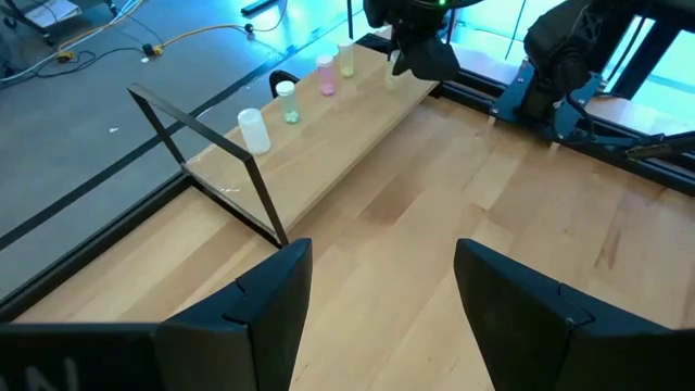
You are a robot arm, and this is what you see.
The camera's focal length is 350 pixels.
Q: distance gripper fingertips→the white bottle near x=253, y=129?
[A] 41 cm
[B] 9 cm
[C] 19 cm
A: A
